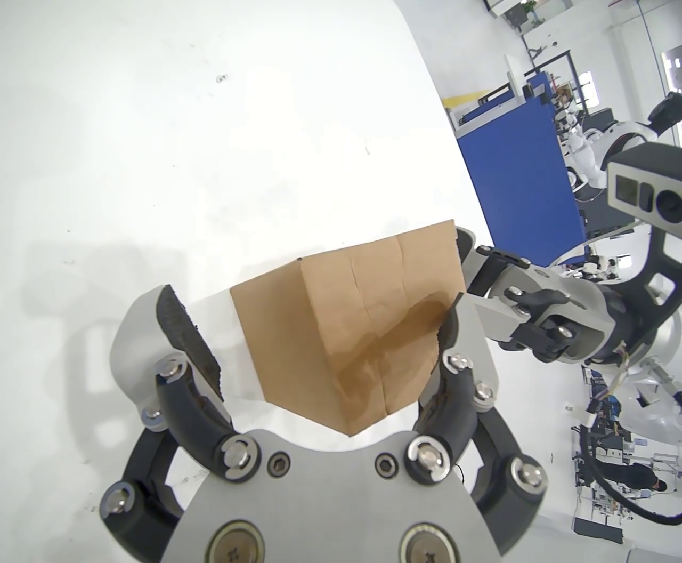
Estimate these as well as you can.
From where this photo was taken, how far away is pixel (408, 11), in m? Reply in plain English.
In this image, the depth of pixel (408, 11) is roughly 2.155 m.
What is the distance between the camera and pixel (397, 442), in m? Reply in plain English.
Looking through the camera, pixel (397, 442) is about 0.060 m away.
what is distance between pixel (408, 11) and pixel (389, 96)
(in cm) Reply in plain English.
Taking depth into account, pixel (408, 11) and pixel (389, 96) are 298.4 cm apart.
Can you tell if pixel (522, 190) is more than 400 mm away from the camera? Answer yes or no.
yes
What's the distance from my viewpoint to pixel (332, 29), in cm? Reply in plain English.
In camera coordinates, pixel (332, 29) has a depth of 28.1 cm.
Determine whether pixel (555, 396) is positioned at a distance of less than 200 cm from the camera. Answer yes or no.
no
